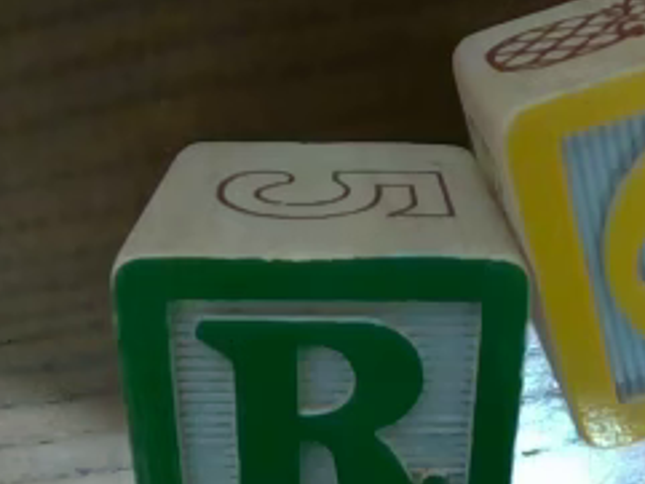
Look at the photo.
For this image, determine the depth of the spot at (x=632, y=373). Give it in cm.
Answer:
6.4 centimeters
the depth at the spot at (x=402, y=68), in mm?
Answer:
86 millimeters
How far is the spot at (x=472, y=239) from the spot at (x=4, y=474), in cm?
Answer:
6.8 centimeters
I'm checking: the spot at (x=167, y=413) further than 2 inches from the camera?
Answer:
Yes
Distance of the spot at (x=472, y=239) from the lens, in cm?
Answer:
6.4 centimeters
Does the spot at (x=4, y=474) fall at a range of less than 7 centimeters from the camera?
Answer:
No
